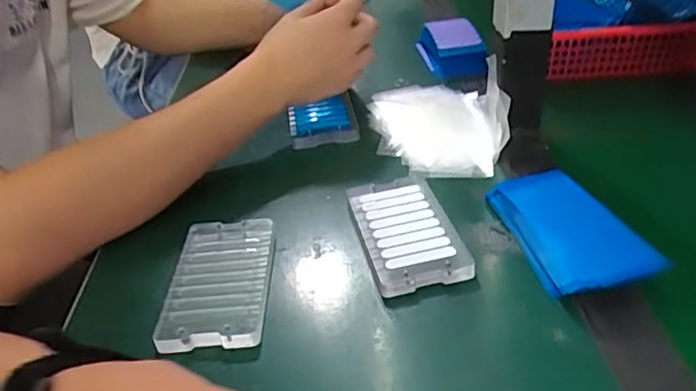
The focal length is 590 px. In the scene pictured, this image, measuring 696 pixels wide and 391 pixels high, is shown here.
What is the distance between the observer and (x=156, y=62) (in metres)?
1.01

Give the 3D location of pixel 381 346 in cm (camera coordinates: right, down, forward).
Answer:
(2.1, 9.4, 36.7)

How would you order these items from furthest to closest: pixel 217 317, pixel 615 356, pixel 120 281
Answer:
pixel 120 281, pixel 217 317, pixel 615 356

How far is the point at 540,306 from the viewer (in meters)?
0.38

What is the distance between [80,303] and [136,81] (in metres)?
0.71

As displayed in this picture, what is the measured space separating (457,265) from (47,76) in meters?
0.60

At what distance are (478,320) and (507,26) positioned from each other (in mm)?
263

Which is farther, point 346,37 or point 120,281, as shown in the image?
point 346,37

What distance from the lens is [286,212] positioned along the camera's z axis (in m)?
0.49

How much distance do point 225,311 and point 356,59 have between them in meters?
0.31

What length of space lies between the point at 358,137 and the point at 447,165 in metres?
0.10

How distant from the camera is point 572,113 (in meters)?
0.67

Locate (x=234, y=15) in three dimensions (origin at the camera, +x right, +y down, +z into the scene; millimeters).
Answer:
(-139, -220, 720)

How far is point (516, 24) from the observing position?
0.50 meters

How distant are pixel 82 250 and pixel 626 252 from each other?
0.40m

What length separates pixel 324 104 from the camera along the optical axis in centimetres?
59.7

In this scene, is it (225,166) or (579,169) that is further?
(579,169)

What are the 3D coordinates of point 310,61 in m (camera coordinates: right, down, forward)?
(-0.037, -0.129, 0.569)

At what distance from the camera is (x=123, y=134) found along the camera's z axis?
18.65 inches

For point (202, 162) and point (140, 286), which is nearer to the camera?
point (140, 286)

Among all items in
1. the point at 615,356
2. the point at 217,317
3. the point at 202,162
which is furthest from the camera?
the point at 202,162

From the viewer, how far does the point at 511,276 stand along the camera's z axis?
40.7cm

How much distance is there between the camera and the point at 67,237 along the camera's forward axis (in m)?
0.45
